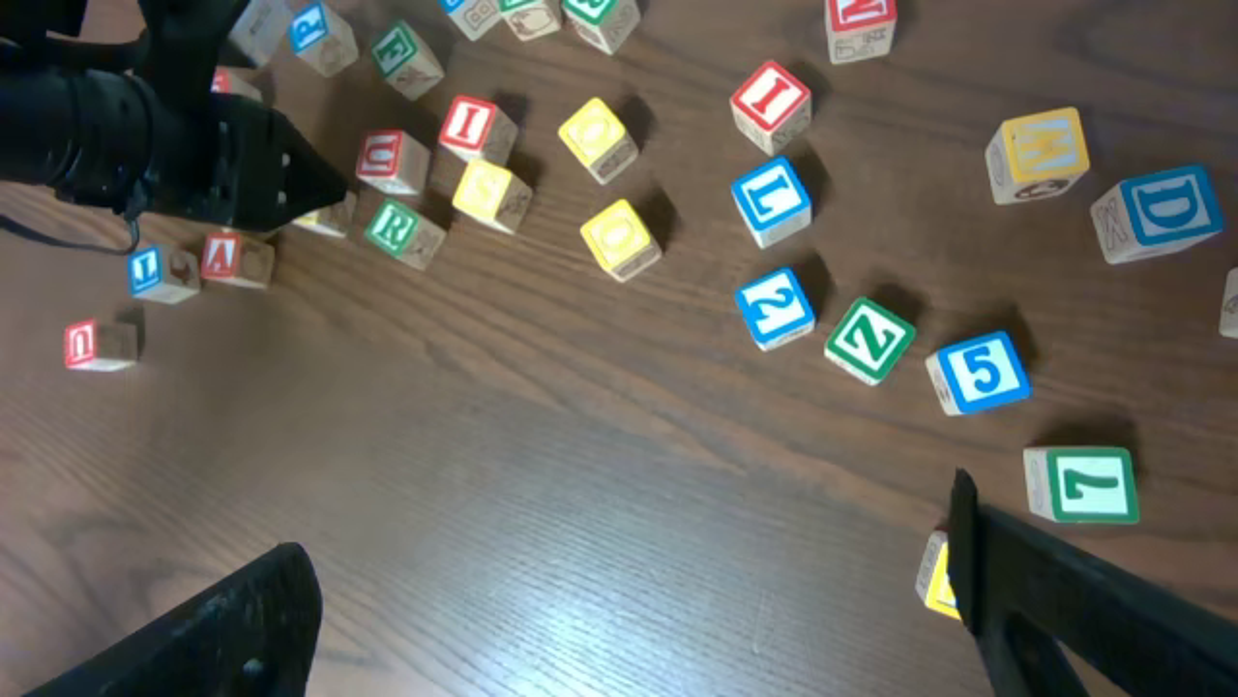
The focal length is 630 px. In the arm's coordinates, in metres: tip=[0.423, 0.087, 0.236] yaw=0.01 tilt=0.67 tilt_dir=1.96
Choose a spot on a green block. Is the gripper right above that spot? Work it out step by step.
Green block: at (871, 339)
Where the gripper would land: (747, 497)
Error right in the image ≈ 0.062 m
Error up in the image ≈ 0.072 m
Image right, in the arm's axes = (cos(yaw), sin(yaw)) = (cos(0.01), sin(0.01)) = (1.000, 0.010)
Image up, in the arm's axes = (-sin(yaw), cos(yaw)) = (-0.010, 1.000)
Move = error right × image right + error up × image up = 0.062 × (1.000, 0.010) + 0.072 × (-0.010, 1.000) = (0.061, 0.073) m
Goal = tip + move = (0.423, 0.087) + (0.061, 0.073) = (0.484, 0.160) m
Length of the move = √(0.061² + 0.073²) = 0.095 m
Lined up (within 0.02 m)? 0.095 ≥ 0.02, so no
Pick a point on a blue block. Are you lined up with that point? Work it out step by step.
Blue block: at (770, 301)
Where the gripper would land: (747, 497)
Error right in the image ≈ 0.017 m
Error up in the image ≈ 0.094 m
Image right, in the arm's axes = (cos(yaw), sin(yaw)) = (cos(0.01), sin(0.01)) = (1.000, 0.010)
Image up, in the arm's axes = (-sin(yaw), cos(yaw)) = (-0.010, 1.000)
Move = error right × image right + error up × image up = 0.017 × (1.000, 0.010) + 0.094 × (-0.010, 1.000) = (0.016, 0.094) m
Goal = tip + move = (0.423, 0.087) + (0.016, 0.094) = (0.439, 0.181) m
Length of the move = √(0.016² + 0.094²) = 0.095 m
Lined up (within 0.02 m)? 0.095 ≥ 0.02, so no
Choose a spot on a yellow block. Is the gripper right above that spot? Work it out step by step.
Yellow block: at (590, 132)
Where the gripper would land: (747, 497)
Error right in the image ≈ -0.074 m
Error up in the image ≈ 0.195 m
Image right, in the arm's axes = (cos(yaw), sin(yaw)) = (cos(0.01), sin(0.01)) = (1.000, 0.010)
Image up, in the arm's axes = (-sin(yaw), cos(yaw)) = (-0.010, 1.000)
Move = error right × image right + error up × image up = -0.074 × (1.000, 0.010) + 0.195 × (-0.010, 1.000) = (-0.076, 0.194) m
Goal = tip + move = (0.423, 0.087) + (-0.076, 0.194) = (0.347, 0.281) m
Length of the move = √((-0.076)² + 0.194²) = 0.208 m
Lined up (within 0.02 m)? 0.208 ≥ 0.02, so no
